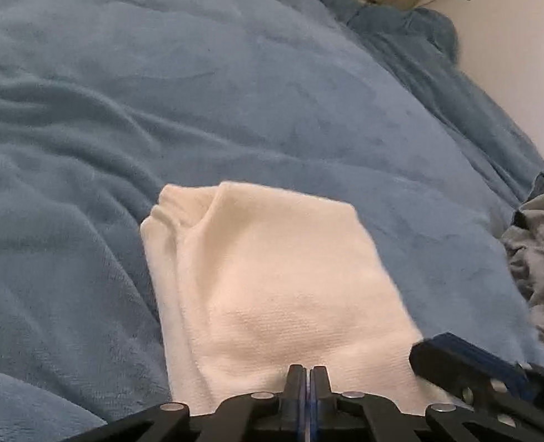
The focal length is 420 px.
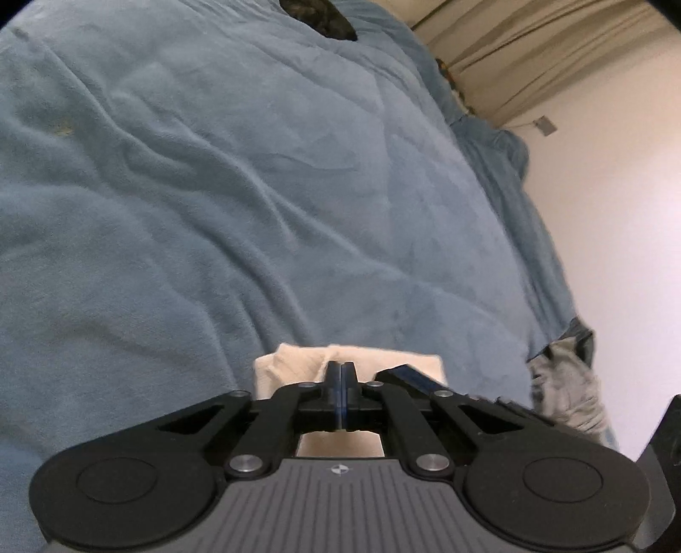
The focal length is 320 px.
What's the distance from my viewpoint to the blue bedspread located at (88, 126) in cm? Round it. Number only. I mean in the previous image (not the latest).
27
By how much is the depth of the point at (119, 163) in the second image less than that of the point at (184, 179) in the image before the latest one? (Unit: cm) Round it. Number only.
12
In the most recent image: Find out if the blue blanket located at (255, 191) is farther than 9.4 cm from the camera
yes
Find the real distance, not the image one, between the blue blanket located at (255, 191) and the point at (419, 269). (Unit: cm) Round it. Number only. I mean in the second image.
17
